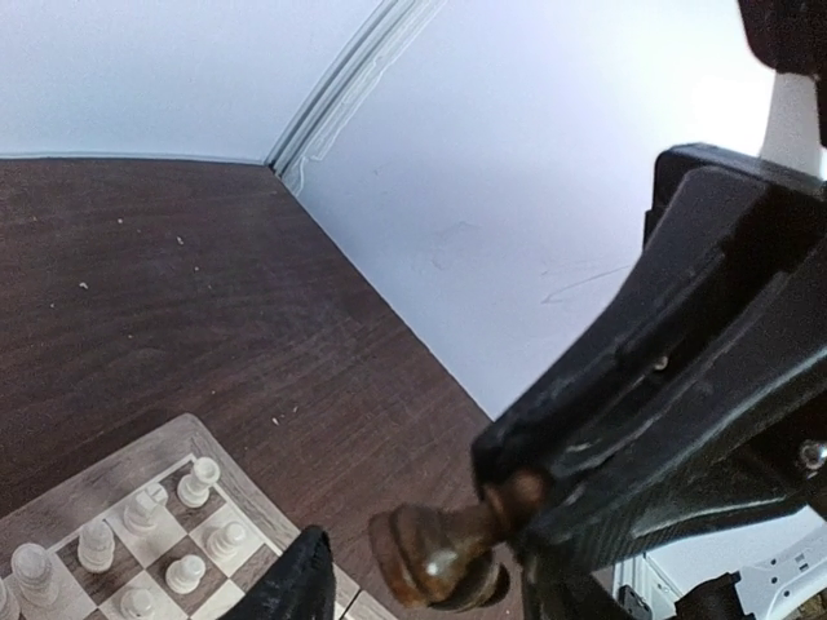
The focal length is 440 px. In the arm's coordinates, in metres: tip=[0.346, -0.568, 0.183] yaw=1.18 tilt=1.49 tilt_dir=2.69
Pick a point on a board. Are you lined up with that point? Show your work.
Board: pixel (162, 459)
Going straight down, the gripper lands at: (429, 548)
Error right in the image ≈ -0.067 m
Error up in the image ≈ 0.074 m
Image right, in the arm's axes = (cos(yaw), sin(yaw)) = (cos(1.18), sin(1.18)) = (0.381, 0.925)
Image up, in the arm's axes = (-sin(yaw), cos(yaw)) = (-0.925, 0.381)
Move = error right · image right + error up · image up = -0.067 · (0.381, 0.925) + 0.074 · (-0.925, 0.381) = (-0.094, -0.034) m
Target = tip + move = (0.346, -0.568) + (-0.094, -0.034) = (0.252, -0.602) m
Distance to move = √((-0.094)² + (-0.034)²) = 0.100 m
Lined up (within 0.02 m)? 0.100 ≥ 0.02, so no
